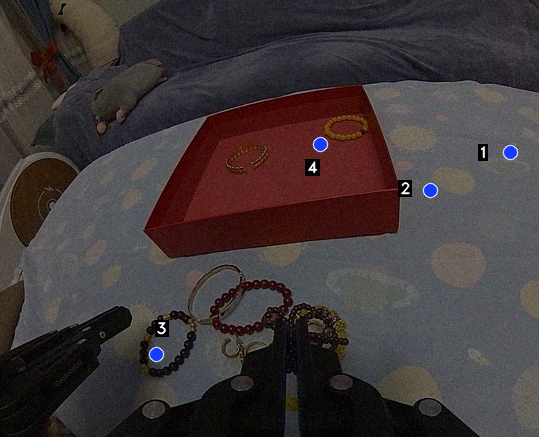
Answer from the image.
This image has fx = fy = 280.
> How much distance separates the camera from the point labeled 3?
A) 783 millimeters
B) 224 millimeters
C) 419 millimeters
B)
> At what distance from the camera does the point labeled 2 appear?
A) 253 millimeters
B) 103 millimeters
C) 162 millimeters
A)
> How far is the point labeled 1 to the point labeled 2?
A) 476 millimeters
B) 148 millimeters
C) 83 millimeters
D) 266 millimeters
B)
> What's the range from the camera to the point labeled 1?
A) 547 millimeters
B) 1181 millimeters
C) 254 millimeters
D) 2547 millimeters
C)
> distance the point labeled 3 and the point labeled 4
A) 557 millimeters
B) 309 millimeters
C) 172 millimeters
B)
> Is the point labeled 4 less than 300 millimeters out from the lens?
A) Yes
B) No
B)
